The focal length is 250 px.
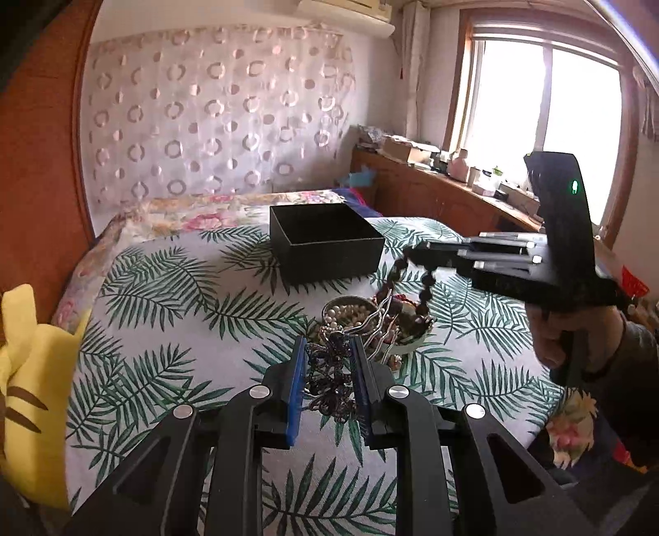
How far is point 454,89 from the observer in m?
1.438

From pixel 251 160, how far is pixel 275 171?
246mm

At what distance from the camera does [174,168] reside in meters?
1.582

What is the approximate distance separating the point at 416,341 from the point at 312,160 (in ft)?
7.067

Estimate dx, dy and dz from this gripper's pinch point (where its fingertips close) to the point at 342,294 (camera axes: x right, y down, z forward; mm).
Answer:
(16, -18, 175)

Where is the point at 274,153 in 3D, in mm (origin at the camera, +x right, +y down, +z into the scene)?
(-459, -1063, 1910)

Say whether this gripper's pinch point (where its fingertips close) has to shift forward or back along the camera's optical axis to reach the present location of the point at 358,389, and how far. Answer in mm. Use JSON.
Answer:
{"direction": "back", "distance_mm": 47}

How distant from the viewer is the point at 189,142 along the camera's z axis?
1525 mm

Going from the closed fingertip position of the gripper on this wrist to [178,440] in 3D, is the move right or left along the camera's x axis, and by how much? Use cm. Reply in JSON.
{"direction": "left", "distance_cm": 4.3}

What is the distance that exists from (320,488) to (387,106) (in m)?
2.697

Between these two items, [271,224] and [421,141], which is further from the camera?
[421,141]

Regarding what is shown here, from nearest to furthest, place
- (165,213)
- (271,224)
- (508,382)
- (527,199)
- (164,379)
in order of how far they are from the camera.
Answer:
1. (164,379)
2. (508,382)
3. (271,224)
4. (165,213)
5. (527,199)

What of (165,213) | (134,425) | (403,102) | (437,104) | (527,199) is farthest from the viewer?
(403,102)

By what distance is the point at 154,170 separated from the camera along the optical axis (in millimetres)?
1501

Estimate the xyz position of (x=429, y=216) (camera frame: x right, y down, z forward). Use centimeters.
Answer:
(67.8, -43.3, 158.9)

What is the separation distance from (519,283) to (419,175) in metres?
1.713

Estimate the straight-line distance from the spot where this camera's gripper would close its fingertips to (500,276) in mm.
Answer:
113

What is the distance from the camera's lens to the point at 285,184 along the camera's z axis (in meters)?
2.108

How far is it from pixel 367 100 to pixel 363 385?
254.1 centimetres

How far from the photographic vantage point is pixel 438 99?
63.71 inches

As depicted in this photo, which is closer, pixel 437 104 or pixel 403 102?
pixel 437 104

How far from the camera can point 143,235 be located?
856 millimetres

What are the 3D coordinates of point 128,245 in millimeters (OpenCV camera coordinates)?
(-785, -135, 755)

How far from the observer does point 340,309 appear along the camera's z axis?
0.265m

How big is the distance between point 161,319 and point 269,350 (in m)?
0.129

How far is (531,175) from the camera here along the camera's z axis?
5.87 inches

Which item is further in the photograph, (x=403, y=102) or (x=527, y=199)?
(x=403, y=102)
